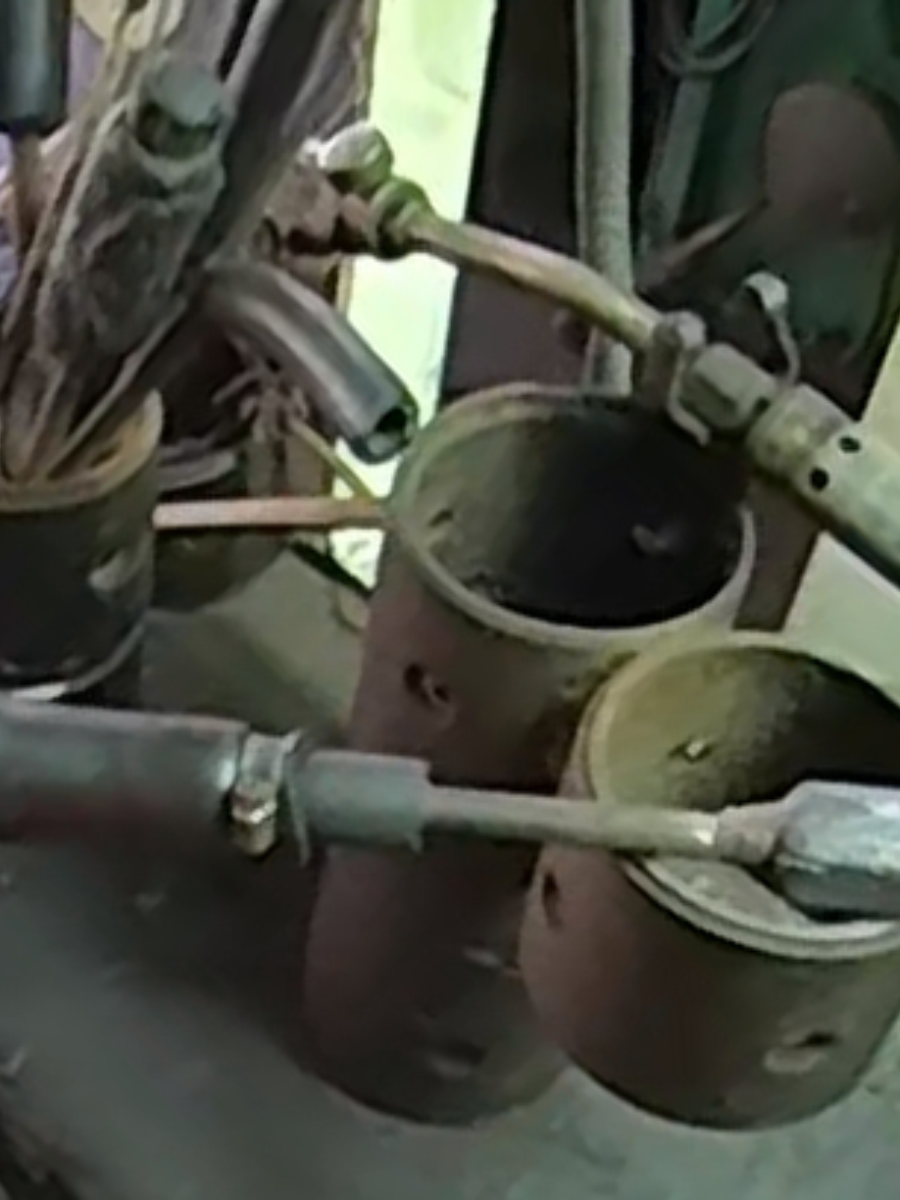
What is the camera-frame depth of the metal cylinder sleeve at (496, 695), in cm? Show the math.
Opposite edges: (619, 399), (355, 1099)
Real size parallel to the image plane ≈ 20.9 cm
Size in pixels = √((619 − 355)² + (1099 − 399)²) = 748 px
Focal length ≈ 2120 px
Distance = focal length × real size ÷ size in pixels = 2120 × 20.9 ÷ 748 = 59.2 cm
